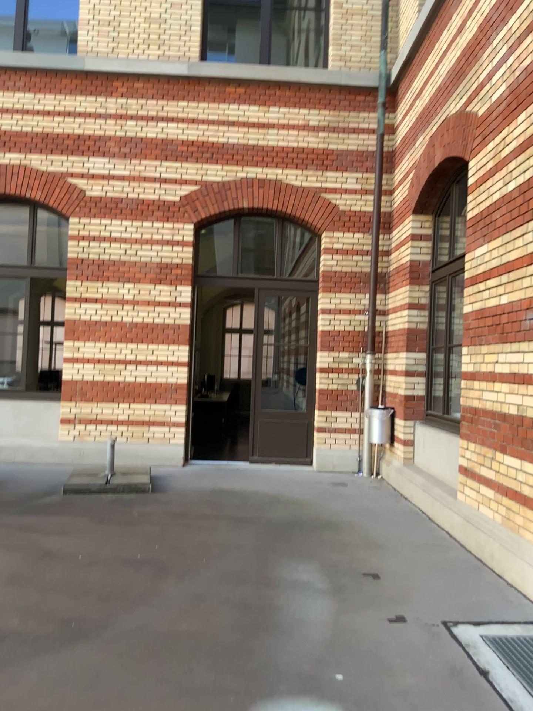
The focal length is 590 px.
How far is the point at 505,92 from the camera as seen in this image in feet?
14.1

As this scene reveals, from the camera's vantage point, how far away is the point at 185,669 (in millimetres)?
2654

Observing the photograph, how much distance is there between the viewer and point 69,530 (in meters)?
4.59

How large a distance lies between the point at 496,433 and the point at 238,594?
2.14 metres

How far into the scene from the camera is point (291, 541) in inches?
179

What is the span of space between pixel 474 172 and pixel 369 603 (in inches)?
130

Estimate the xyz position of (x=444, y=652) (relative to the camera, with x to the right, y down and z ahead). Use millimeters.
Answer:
(847, 1436, 2828)

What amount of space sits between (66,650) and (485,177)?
4.17 meters

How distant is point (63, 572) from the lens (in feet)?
12.3

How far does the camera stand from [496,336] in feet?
14.1

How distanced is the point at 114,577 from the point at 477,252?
3551 millimetres

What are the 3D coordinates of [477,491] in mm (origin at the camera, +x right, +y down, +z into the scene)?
(1615, 1063, 4535)

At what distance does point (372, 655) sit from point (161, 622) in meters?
1.11

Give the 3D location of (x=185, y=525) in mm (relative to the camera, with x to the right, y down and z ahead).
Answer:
(-677, 1420, 4883)

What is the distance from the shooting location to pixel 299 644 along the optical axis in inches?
114

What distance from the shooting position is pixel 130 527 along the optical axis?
475 centimetres

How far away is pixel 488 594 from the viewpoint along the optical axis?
11.6 feet
